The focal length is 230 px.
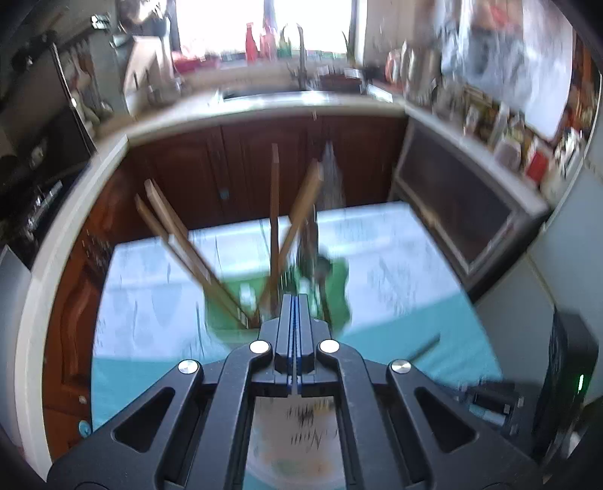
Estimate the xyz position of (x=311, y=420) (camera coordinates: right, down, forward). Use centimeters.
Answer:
(1.9, 21.9, 21.4)

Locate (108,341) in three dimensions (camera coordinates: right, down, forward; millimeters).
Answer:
(-298, 166, 252)

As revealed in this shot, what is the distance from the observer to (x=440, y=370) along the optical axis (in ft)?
0.803

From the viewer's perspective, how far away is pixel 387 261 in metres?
0.379

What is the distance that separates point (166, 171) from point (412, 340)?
31.70 inches

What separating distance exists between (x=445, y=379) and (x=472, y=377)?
0.186 feet

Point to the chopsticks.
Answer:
(181, 241)

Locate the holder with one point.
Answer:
(335,287)

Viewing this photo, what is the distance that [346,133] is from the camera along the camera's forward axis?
30.12 inches

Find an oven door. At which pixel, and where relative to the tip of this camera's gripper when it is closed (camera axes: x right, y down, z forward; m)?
[460, 211], offset (0.541, -0.119, 0.494)

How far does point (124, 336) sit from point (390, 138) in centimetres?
100.6

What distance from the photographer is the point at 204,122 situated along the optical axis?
606 mm

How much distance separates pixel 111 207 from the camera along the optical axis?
51.5 cm

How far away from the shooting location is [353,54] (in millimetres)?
1017

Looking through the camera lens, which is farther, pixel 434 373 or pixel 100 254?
pixel 100 254

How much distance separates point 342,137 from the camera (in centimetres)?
77.0

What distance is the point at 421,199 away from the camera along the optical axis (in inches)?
31.93

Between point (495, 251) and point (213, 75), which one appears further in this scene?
point (213, 75)

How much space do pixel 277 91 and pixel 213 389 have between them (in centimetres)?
106.2

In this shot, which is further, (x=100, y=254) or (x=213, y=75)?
(x=213, y=75)
